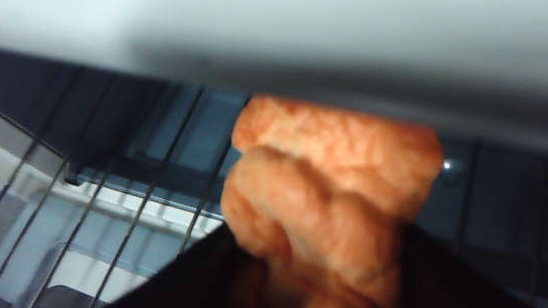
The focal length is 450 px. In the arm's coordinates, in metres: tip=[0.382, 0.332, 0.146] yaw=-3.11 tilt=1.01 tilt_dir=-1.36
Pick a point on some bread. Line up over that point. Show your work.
Bread: at (331, 184)
Where the gripper would land: (317, 230)
Offset right in the image ≈ 0.011 m
Offset up in the image ≈ -0.002 m
Image right, in the arm's axes = (cos(yaw), sin(yaw)) = (cos(-3.11), sin(-3.11)) = (-1.000, -0.032)
Image up, in the arm's axes = (-sin(yaw), cos(yaw)) = (0.032, -1.000)
Move = offset right × image right + offset up × image up = 0.011 × (-1.000, -0.032) + (-0.002) × (0.032, -1.000) = (-0.011, 0.002) m
Goal = tip + move = (0.382, 0.332) + (-0.011, 0.002) = (0.371, 0.334) m
Distance to move = √((-0.011)² + 0.002²) = 0.011 m
Already lined up (within 0.02 m)? 0.011 < 0.02, so yes
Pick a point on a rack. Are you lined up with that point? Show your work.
Rack: at (104, 214)
Where the gripper would land: (317, 230)
Offset right in the image ≈ -0.124 m
Offset up in the image ≈ 0.044 m
Image right, in the arm's axes = (cos(yaw), sin(yaw)) = (cos(-3.11), sin(-3.11)) = (-1.000, -0.032)
Image up, in the arm's axes = (-sin(yaw), cos(yaw)) = (0.032, -1.000)
Move = offset right × image right + offset up × image up = -0.124 × (-1.000, -0.032) + 0.044 × (0.032, -1.000) = (0.125, -0.040) m
Goal = tip + move = (0.382, 0.332) + (0.125, -0.040) = (0.507, 0.292) m
Distance to move = √(0.125² + (-0.040)²) = 0.131 m
Lined up (within 0.02 m)? 0.131 ≥ 0.02, so no
